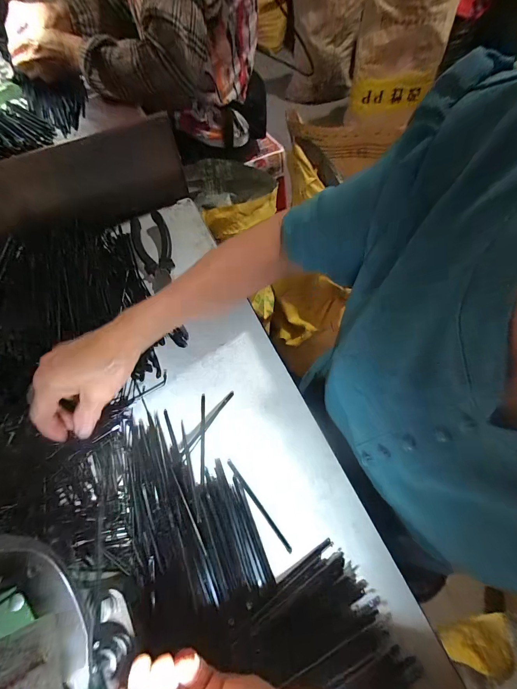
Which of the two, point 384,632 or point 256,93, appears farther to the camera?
point 256,93

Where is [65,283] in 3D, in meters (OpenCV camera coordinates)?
(-0.254, -0.080, 0.393)

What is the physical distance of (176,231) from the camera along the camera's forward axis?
463 mm

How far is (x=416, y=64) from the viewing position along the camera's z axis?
1.403 metres

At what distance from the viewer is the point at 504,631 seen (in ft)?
0.759

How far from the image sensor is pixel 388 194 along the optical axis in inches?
8.71

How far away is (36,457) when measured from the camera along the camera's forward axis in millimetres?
311

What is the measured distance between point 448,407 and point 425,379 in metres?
0.023

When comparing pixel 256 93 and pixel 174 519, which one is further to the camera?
pixel 256 93

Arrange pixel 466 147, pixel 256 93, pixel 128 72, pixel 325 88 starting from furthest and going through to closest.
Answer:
pixel 325 88 → pixel 256 93 → pixel 128 72 → pixel 466 147

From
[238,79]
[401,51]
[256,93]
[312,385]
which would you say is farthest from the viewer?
[401,51]

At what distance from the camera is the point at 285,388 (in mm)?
343

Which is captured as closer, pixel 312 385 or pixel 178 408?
pixel 178 408

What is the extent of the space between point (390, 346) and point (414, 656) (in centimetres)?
24.9

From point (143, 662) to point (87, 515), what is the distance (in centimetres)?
14.3

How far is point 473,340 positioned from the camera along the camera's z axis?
0.179 m

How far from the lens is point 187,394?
349 millimetres

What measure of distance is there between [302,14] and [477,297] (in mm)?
2124

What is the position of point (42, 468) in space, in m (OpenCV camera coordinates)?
(-0.223, 0.128, 0.309)

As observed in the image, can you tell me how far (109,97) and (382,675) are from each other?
3.158 ft

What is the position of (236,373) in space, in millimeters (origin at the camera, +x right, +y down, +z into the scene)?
(-27, 34, 355)

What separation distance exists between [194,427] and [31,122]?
2.252ft

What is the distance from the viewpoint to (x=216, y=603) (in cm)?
25.4
